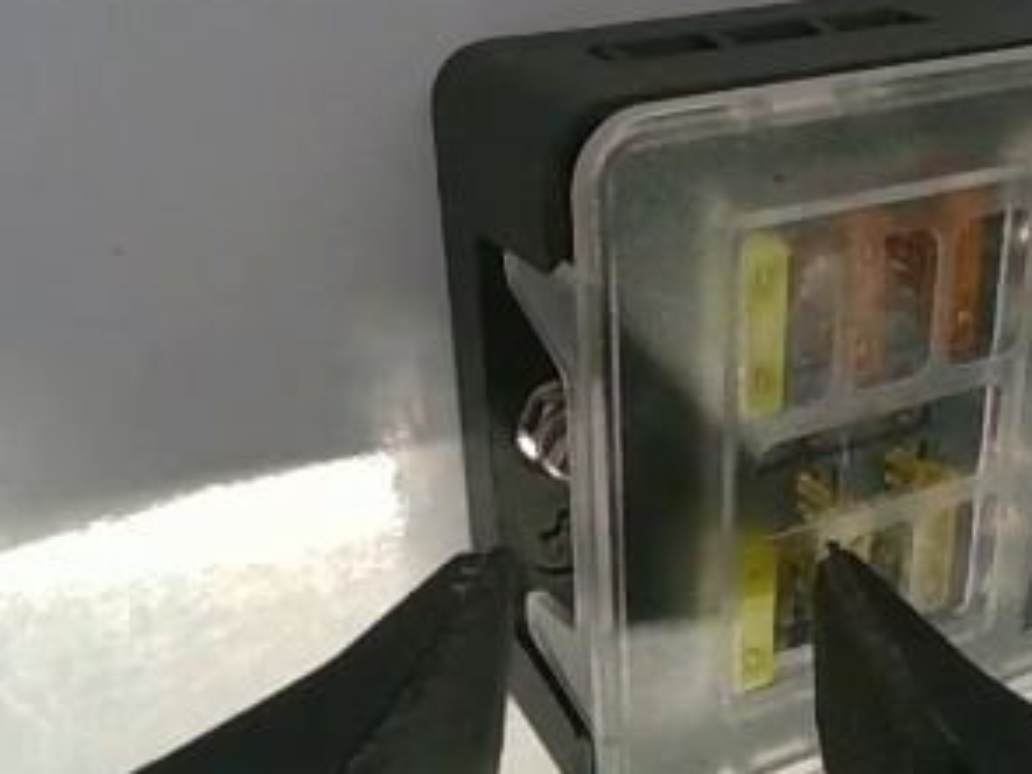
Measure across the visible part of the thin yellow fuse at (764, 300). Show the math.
Physical size ≈ 1.9 cm
Edges: (764, 232), (764, 415)
Size in pixels = 415 - 232 = 183 px
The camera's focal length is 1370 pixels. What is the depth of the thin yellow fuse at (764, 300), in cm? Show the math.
Depth = focal length * physical size / size in pixels = 1370 * 1.9 / 183 = 14.2 cm
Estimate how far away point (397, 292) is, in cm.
15.7
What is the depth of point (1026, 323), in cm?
15.3
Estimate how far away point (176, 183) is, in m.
0.141
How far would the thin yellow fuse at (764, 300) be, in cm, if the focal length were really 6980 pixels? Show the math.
Depth = focal length * physical size / size in pixels = 6980 * 1.9 / 183 = 72.5 cm
